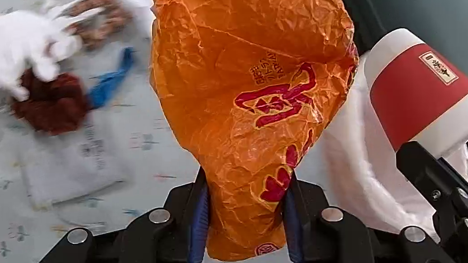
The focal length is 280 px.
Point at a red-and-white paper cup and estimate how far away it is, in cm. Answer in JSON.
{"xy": [425, 100], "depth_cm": 13.6}
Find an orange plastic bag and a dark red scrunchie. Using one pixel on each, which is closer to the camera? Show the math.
Orange plastic bag: pixel (255, 57), depth ≈ 10.6 cm
Dark red scrunchie: pixel (57, 108), depth ≈ 20.5 cm
Depths: 10.6 < 20.5
Answer: orange plastic bag
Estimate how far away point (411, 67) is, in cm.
15.0
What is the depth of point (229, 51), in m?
0.103
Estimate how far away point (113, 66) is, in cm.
26.8
